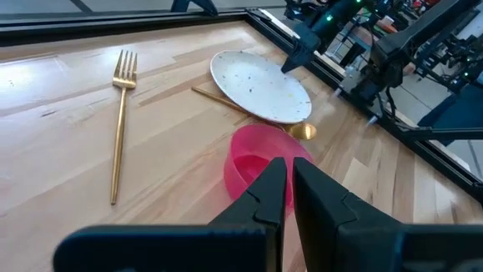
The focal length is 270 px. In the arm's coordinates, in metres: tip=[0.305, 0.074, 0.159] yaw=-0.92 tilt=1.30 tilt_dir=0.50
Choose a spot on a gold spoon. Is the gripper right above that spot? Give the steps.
Gold spoon: pixel (301, 130)
Spot straight below the gripper: below the picture
Offset right in the picture ≈ 0.133 m
Offset up in the picture ≈ 0.277 m
Picture right, in the arm's axes = (cos(yaw), sin(yaw)) = (cos(-0.92), sin(-0.92)) = (0.606, -0.796)
Picture up, in the arm's axes = (-sin(yaw), cos(yaw)) = (0.796, 0.606)
Move = offset right × picture right + offset up × picture up = 0.133 × (0.606, -0.796) + 0.277 × (0.796, 0.606) = (0.301, 0.062) m
Target = tip + move = (0.305, 0.074) + (0.301, 0.062) = (0.606, 0.136) m
Distance to move = √(0.301² + 0.062²) = 0.307 m
Lined up (within 0.02 m)? 0.307 ≥ 0.02, so no
